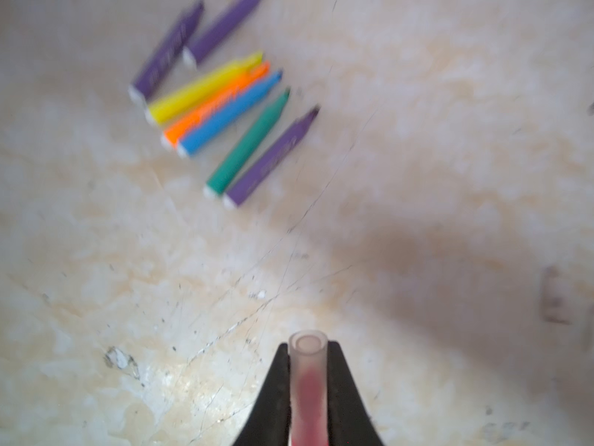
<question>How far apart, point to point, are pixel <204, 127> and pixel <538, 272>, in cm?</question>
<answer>33 centimetres</answer>
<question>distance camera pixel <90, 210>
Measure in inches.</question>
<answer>9 inches</answer>
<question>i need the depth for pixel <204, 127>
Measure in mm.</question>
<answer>238 millimetres</answer>
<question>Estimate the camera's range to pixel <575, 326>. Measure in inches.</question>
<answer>8 inches</answer>
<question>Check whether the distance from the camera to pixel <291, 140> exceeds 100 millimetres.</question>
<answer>Yes</answer>
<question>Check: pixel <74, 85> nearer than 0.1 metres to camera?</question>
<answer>No</answer>
